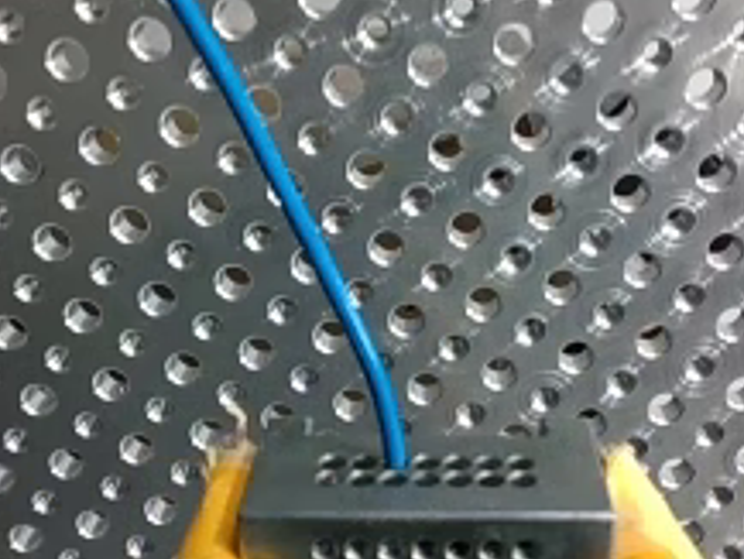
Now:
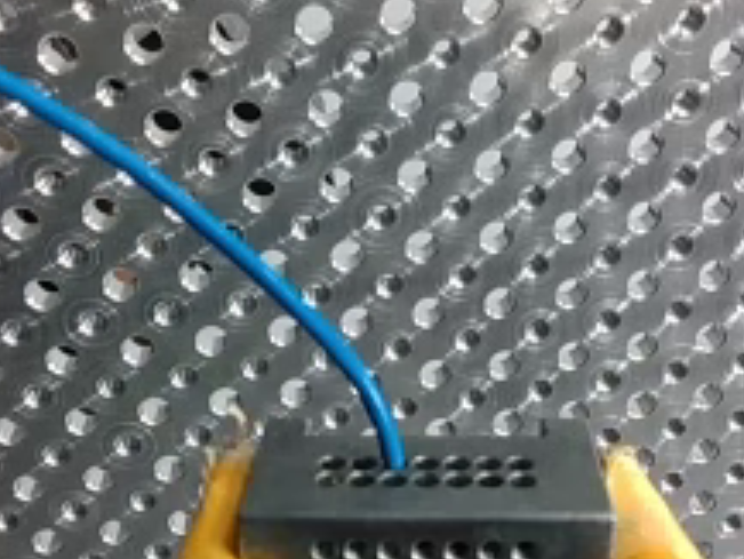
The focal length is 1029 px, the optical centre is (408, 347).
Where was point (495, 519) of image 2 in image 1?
moved
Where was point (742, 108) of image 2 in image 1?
out of view
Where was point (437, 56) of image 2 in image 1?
out of view
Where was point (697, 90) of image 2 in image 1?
out of view
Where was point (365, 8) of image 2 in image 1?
out of view
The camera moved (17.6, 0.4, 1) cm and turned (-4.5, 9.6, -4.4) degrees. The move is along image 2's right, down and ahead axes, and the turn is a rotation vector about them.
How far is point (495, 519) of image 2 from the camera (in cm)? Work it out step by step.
Match in image 1: it moved, so can't triangulate
Estimated depth ~ 11.4 cm
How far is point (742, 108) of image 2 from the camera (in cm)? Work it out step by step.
Match in image 1: out of view, so can't triangulate
Estimated depth ~ 26.5 cm
